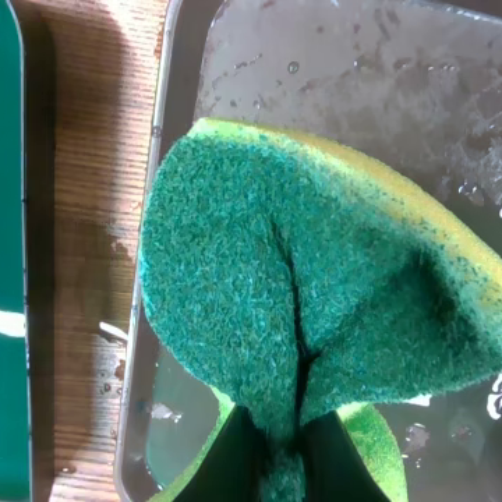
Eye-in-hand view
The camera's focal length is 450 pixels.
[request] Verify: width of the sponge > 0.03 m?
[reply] yes
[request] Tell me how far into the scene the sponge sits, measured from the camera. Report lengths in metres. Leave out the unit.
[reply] 0.081
